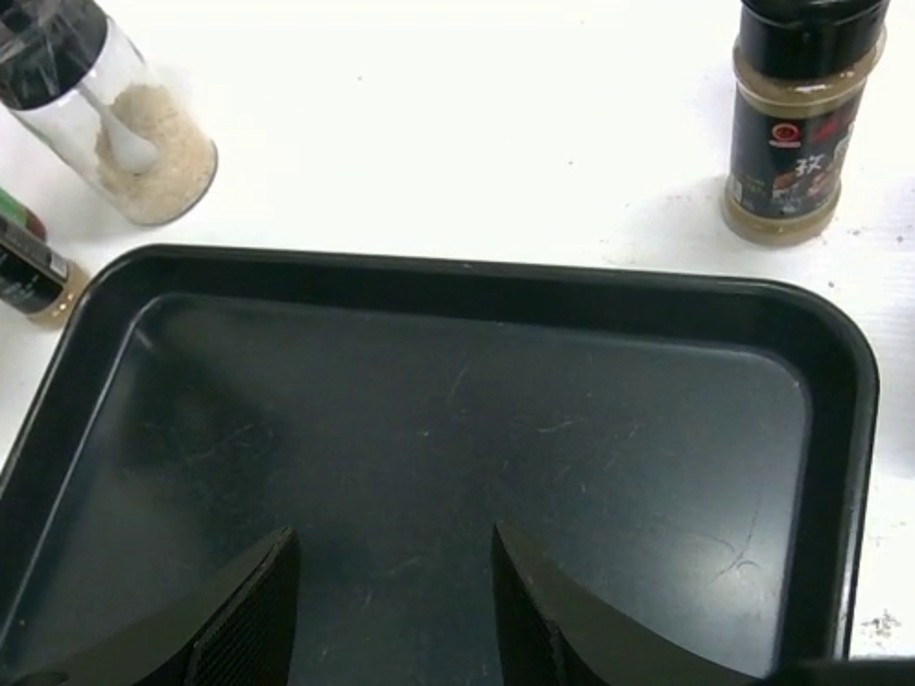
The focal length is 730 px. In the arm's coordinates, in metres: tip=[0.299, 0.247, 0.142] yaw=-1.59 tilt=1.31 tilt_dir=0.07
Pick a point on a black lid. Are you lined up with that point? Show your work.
Black lid: at (794, 37)
Spot straight below the gripper: (523, 634)
Error right in the image: about 0.106 m
Error up in the image: about 0.135 m
Image right, in the arm's axes = (cos(yaw), sin(yaw)) = (cos(-1.59), sin(-1.59)) = (-0.019, -1.000)
Image up, in the arm's axes = (-sin(yaw), cos(yaw)) = (1.000, -0.019)
Move = error right * image right + error up * image up = 0.106 * (-0.019, -1.000) + 0.135 * (1.000, -0.019) = (0.133, -0.109) m
Target = tip + move = (0.299, 0.247) + (0.133, -0.109) = (0.432, 0.138) m
Distance to move = sqrt(0.133^2 + (-0.109)^2) = 0.172 m
Lined up (within 0.02 m)? 0.172 >= 0.02, so no
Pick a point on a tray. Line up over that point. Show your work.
Tray: at (670, 428)
Spot straight below the gripper: (523, 634)
Error right in the image: about 0.060 m
Error up in the image: about 0.068 m
Image right, in the arm's axes = (cos(yaw), sin(yaw)) = (cos(-1.59), sin(-1.59)) = (-0.019, -1.000)
Image up, in the arm's axes = (-sin(yaw), cos(yaw)) = (1.000, -0.019)
Move = error right * image right + error up * image up = 0.060 * (-0.019, -1.000) + 0.068 * (1.000, -0.019) = (0.067, -0.061) m
Target = tip + move = (0.299, 0.247) + (0.067, -0.061) = (0.366, 0.186) m
Distance to move = sqrt(0.067^2 + (-0.061)^2) = 0.091 m
Lined up to begin with (within 0.02 m)? 0.091 >= 0.02, so no
